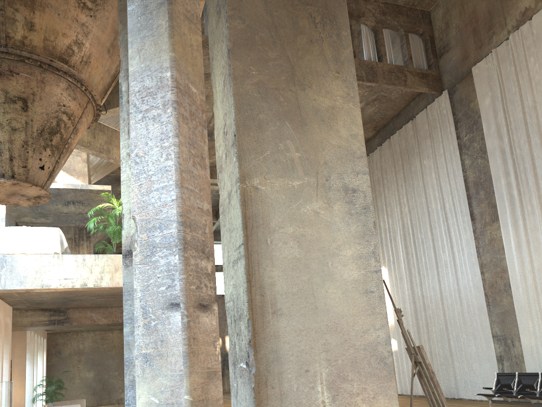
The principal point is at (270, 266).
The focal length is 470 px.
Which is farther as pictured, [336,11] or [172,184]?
[336,11]

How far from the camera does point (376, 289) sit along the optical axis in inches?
138

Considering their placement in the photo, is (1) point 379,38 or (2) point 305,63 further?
(1) point 379,38

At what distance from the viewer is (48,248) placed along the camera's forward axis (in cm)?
1022

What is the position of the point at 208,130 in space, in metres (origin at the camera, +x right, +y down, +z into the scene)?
(-2.13, -4.63, 15.82)

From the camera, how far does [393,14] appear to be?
539 inches

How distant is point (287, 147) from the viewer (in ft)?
11.6

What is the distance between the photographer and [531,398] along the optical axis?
9.46 meters

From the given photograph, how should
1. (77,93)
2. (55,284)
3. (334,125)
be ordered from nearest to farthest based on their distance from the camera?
(334,125) → (77,93) → (55,284)

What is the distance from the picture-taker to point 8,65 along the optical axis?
4887 mm

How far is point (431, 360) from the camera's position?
1404 centimetres

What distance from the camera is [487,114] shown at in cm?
1190

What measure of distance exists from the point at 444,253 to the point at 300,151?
11.0 meters

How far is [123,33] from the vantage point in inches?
183

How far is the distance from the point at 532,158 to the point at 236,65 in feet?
31.2

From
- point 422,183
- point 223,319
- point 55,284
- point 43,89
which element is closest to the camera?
point 43,89

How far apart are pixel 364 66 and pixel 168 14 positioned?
11.6 meters

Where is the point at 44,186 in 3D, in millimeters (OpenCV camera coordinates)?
(-2667, -936, 5469)

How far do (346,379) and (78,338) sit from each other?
77.4ft

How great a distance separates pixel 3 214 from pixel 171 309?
15.1 m

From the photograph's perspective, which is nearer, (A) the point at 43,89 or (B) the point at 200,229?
(B) the point at 200,229

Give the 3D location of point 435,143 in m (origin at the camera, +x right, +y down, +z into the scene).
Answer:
(4.88, -3.64, 13.82)

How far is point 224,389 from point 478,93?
19962 millimetres
